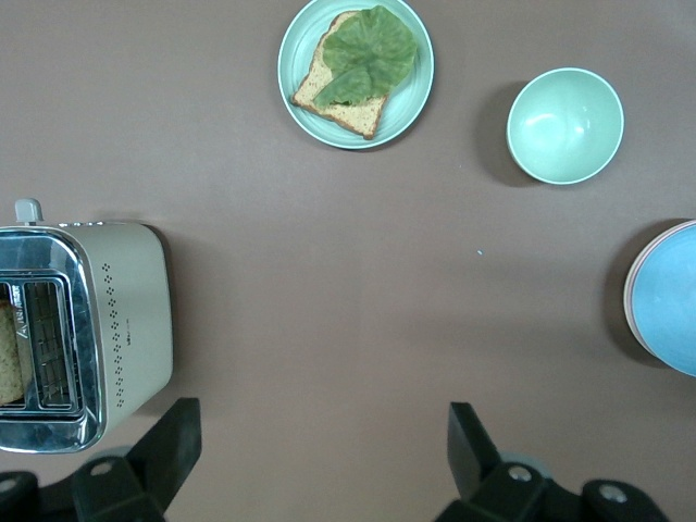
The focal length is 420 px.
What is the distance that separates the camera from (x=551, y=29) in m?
0.53

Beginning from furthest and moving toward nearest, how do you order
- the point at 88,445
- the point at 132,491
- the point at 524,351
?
the point at 524,351 → the point at 88,445 → the point at 132,491

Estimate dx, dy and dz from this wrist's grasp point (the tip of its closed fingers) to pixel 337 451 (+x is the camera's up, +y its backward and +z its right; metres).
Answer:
(-0.211, -0.452, -0.010)

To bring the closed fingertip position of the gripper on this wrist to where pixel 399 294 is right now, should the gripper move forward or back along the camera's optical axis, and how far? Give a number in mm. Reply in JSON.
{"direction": "forward", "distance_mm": 418}

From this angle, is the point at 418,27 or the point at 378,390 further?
the point at 378,390

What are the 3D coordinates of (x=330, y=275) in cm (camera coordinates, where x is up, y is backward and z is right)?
(-1.4, -58.6, -3.0)

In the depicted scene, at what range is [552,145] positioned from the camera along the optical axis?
0.54 m

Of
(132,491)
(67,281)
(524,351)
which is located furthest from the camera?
(524,351)

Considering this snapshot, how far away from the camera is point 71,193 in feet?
1.96

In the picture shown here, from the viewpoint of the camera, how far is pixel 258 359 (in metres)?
0.61

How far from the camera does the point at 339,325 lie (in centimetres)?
59.4

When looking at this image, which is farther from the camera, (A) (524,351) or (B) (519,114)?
(A) (524,351)

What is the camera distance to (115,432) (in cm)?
63.8

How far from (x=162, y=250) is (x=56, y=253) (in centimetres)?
16.2

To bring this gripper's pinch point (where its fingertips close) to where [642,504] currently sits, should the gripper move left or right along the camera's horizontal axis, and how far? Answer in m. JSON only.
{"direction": "right", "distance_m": 0.075}

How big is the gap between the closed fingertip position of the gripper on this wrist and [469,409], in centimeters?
5.7

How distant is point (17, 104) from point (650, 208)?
0.87 metres

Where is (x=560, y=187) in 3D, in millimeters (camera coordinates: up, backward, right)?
(103, -552, 275)

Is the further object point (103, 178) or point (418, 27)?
point (103, 178)

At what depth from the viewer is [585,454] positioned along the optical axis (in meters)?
0.59

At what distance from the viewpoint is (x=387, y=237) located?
0.57 m

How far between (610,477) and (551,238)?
35.3cm

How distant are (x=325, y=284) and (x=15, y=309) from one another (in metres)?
0.35

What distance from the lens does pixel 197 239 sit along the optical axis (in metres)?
0.59

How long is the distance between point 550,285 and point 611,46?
0.31 metres

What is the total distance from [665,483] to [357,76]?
69.7cm

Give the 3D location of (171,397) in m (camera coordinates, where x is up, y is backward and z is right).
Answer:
(-0.197, -0.625, -0.269)
